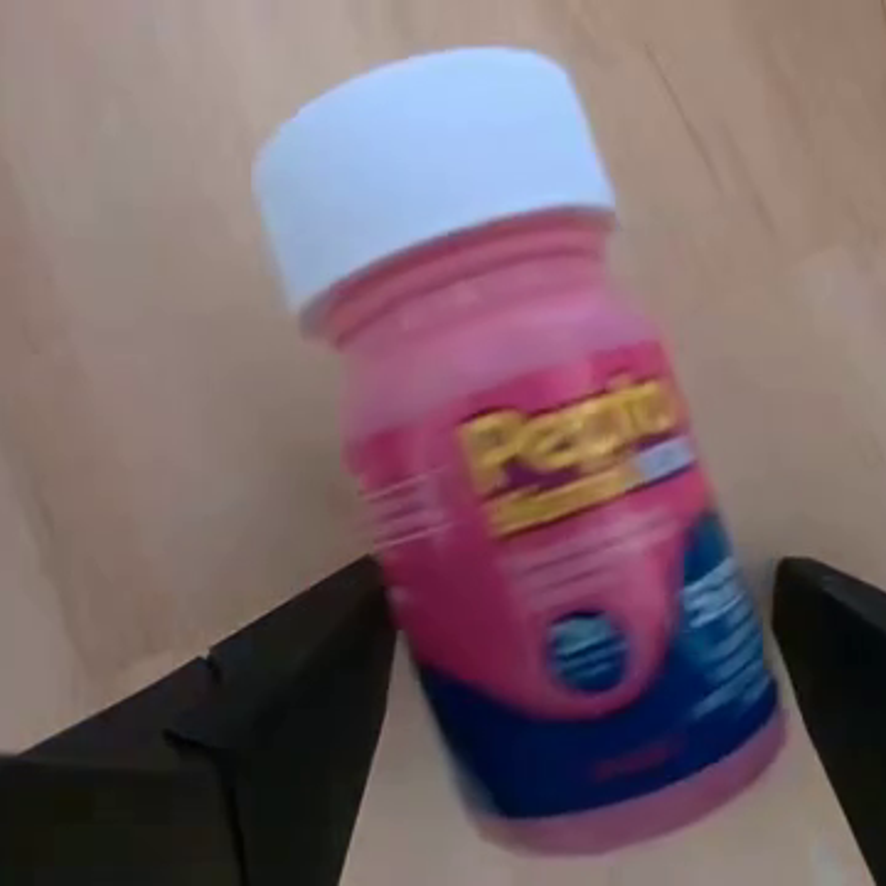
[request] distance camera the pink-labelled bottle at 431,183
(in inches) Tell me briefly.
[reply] Seen from the camera, the pink-labelled bottle at 431,183 lies at a depth of 3.0 inches.
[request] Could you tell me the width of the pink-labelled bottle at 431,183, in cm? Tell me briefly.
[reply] The breadth of the pink-labelled bottle at 431,183 is about 3.3 centimetres.
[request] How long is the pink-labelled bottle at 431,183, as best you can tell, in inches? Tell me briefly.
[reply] In real life, the pink-labelled bottle at 431,183 is about 3.0 inches long.
